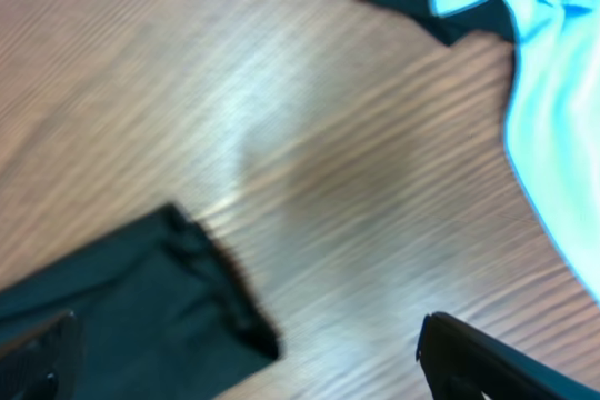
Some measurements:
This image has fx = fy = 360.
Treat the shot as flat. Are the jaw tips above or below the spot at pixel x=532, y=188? below
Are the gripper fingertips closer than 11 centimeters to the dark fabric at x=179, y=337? no
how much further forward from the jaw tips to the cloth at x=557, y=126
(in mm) about 140 millimeters
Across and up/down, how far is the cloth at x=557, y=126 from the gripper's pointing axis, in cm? 18.1 centimeters right and 2.2 centimeters up
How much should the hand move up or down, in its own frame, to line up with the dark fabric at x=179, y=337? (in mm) 140 millimeters down
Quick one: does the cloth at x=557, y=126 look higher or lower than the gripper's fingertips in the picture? higher
